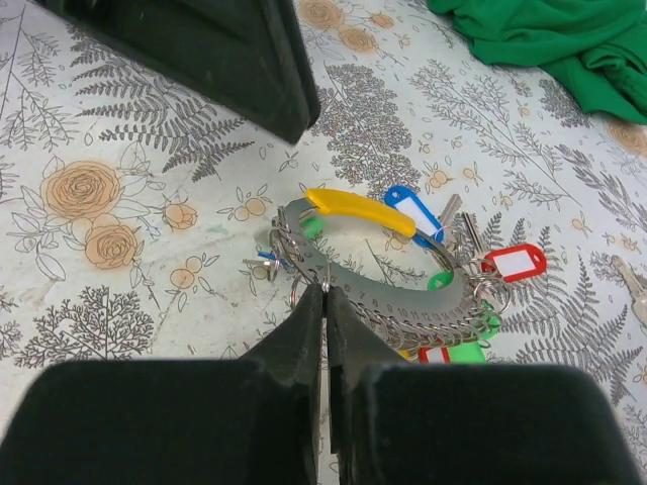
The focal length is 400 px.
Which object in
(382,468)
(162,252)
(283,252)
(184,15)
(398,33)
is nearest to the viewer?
(382,468)

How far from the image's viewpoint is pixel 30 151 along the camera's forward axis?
0.23 meters

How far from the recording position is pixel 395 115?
29.6 centimetres

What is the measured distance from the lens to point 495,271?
25.0 cm

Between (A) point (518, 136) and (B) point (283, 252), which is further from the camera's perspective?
(A) point (518, 136)

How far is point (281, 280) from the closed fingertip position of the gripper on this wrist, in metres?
0.08

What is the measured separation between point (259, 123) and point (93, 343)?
0.455 feet

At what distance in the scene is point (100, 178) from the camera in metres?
0.23

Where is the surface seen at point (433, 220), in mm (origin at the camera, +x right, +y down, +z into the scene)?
(69, -17, 258)

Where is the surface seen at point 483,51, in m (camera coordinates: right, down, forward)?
(0.133, -0.167, 0.334)

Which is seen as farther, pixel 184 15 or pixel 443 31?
pixel 443 31

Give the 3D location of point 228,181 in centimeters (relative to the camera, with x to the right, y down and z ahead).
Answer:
(-6.1, -4.1, 24.4)

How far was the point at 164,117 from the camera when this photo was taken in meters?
0.26

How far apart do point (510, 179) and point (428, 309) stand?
0.16 meters

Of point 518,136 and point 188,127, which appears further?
point 518,136

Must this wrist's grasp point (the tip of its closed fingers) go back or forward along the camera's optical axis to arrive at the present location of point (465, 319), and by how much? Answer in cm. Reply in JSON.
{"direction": "forward", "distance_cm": 4.4}

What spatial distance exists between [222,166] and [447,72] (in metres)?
0.21

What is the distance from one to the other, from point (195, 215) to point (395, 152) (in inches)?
5.65

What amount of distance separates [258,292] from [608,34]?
0.35 metres

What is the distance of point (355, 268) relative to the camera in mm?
236

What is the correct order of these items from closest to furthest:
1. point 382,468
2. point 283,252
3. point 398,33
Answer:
point 382,468 → point 283,252 → point 398,33

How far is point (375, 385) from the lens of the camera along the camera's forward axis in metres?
0.03

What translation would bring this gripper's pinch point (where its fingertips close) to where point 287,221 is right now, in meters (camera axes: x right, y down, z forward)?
(-0.017, -0.030, 0.028)

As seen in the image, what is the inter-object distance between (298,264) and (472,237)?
0.478ft

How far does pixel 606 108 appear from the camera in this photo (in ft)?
1.06

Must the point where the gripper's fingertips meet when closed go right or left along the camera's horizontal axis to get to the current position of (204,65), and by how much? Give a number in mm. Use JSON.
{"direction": "left", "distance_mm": 40}

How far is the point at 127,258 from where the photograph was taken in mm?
212
